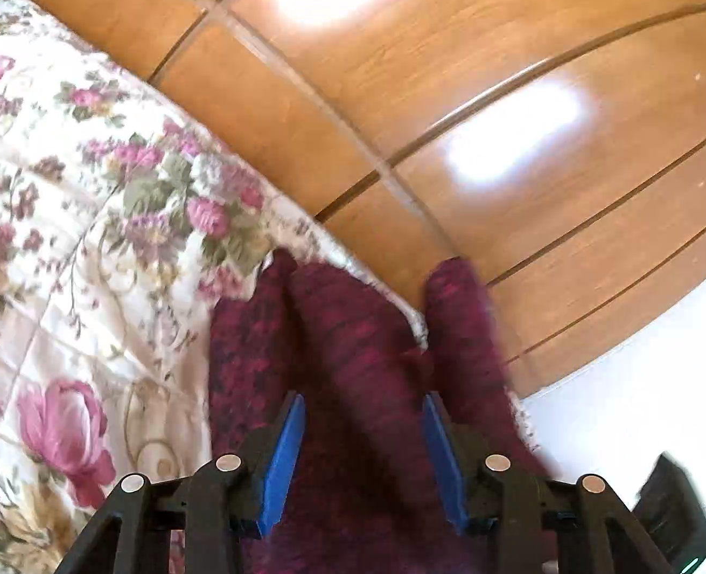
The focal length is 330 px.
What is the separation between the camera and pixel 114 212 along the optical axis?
22.3 centimetres

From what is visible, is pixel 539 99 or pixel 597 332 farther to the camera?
pixel 597 332

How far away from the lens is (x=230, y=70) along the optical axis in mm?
407

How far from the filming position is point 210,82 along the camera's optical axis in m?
0.413

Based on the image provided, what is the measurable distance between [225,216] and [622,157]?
788 mm

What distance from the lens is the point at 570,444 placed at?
1.017 m

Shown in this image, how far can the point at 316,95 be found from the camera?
1.492 ft

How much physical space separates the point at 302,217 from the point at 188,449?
39.9 cm

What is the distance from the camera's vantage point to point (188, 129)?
0.365 meters

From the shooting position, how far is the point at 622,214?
0.627 meters

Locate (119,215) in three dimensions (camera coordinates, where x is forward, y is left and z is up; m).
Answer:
(0.227, 0.197, 0.065)

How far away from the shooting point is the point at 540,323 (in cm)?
89.0

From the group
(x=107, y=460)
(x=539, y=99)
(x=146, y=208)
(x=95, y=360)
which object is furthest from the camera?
(x=539, y=99)

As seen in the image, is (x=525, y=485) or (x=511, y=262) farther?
(x=511, y=262)

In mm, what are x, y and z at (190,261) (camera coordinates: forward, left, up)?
(275, 147, 25)

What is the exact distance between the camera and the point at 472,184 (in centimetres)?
58.1

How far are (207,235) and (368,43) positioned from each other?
368 mm

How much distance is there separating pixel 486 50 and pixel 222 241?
1.605ft

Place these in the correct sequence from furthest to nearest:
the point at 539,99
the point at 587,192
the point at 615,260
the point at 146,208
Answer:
the point at 615,260
the point at 587,192
the point at 539,99
the point at 146,208

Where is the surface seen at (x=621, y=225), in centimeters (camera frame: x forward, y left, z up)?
(64.9, -69.8, 18.2)

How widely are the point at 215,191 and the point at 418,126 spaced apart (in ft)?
1.131

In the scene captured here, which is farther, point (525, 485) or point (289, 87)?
point (289, 87)

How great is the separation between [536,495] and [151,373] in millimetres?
219
